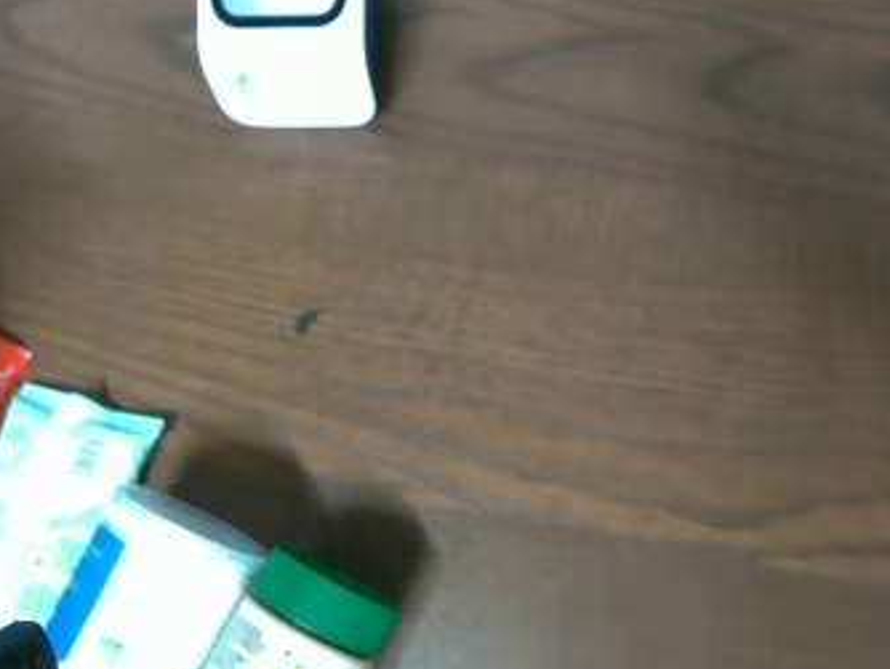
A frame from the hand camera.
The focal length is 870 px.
Query: Let's figure out how wide the green lid at (331, 606) is. Roughly is fine. Answer in a sentence.
Result: Edge to edge, the green lid at (331, 606) spans 1 inch.
Query: Estimate how far from the lens the green lid at (331, 606) is. Roughly is fine. Answer in a sentence.
Result: The camera depth at the green lid at (331, 606) is 15 inches.
